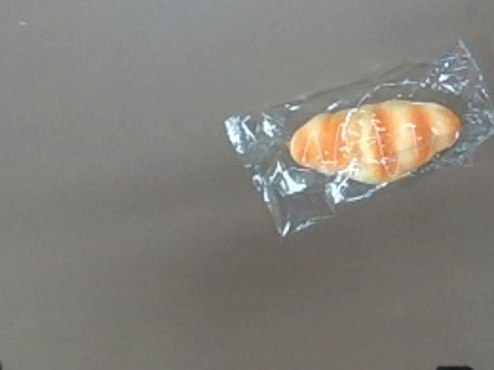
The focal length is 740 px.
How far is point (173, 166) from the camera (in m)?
0.611
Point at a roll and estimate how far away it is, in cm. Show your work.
Location: (375, 135)
Edge pixels: (294, 161), (460, 127)
Size in pixels = √((460 − 294)² + (161 − 127)²) = 169 px
True size ≈ 13.4 cm
Depth = focal length × true size ÷ size in pixels = 740 × 13.4 ÷ 169 = 58.7 cm
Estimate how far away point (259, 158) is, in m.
0.606
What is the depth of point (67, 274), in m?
0.627
